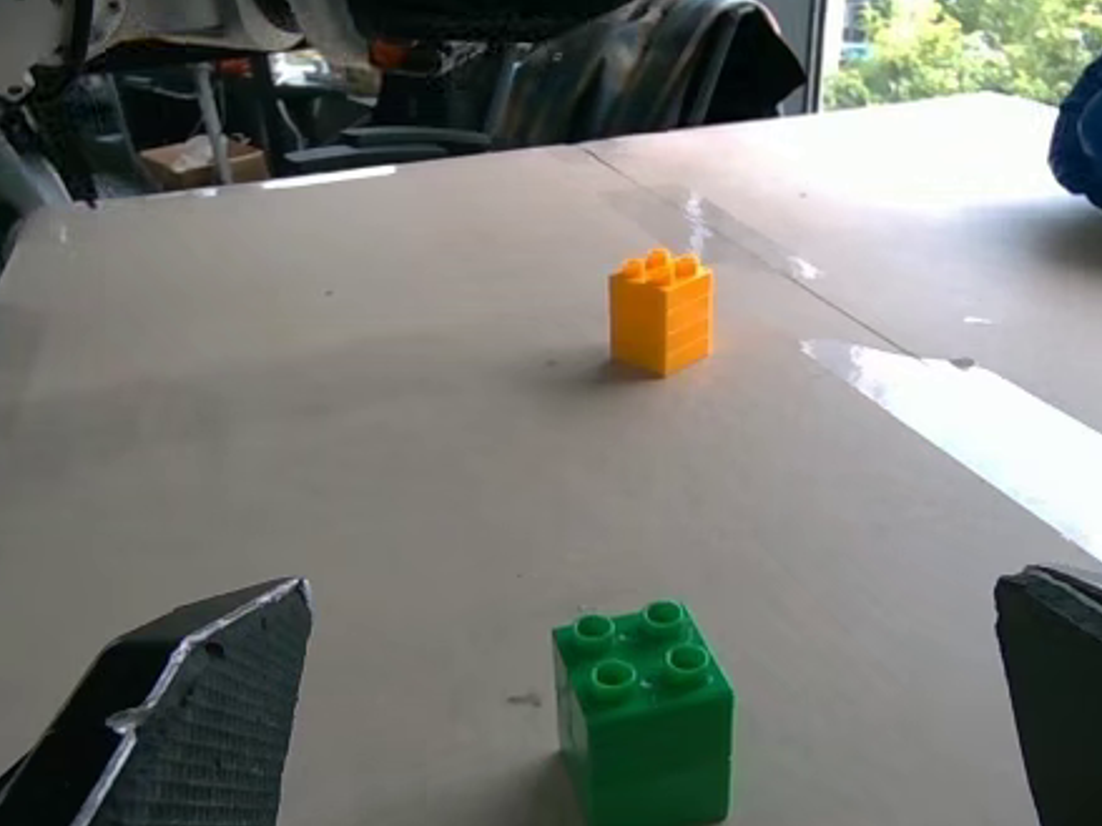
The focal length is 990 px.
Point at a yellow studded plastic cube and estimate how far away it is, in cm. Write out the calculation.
Position in the image: (663, 295)
Edge pixels: (662, 249), (662, 375)
Size in the image = 375 - 249 = 126 px
Real size: about 5.4 cm
Depth = focal length * real size / size in the image = 990 * 5.4 / 126 = 42.4 cm
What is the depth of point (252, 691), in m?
0.086
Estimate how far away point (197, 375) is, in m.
0.429
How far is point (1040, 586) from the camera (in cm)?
9.5
